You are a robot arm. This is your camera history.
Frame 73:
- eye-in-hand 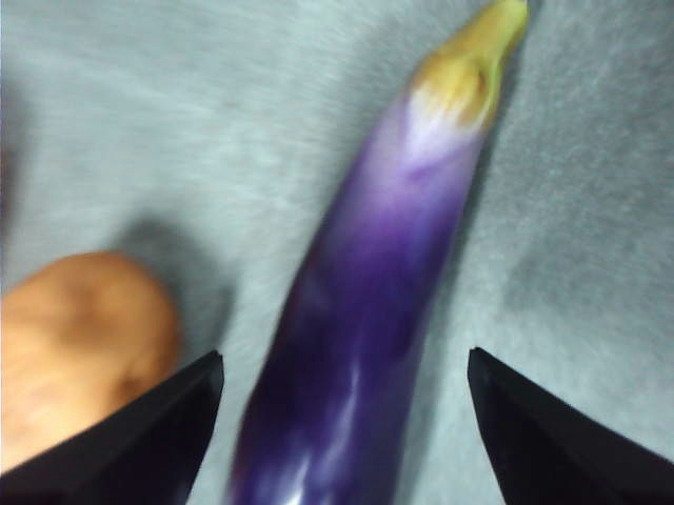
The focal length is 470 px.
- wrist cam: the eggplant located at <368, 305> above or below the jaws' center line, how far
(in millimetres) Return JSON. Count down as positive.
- {"down_mm": -21}
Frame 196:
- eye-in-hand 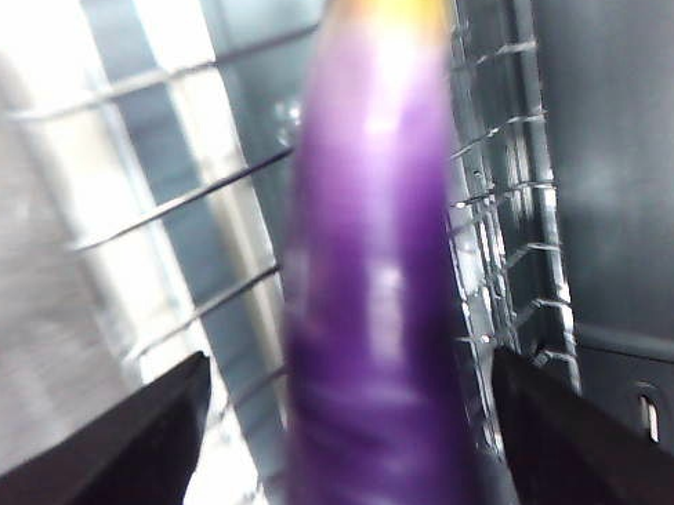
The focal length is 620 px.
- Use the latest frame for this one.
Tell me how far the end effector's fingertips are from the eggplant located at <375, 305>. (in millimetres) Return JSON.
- {"answer_mm": 27}
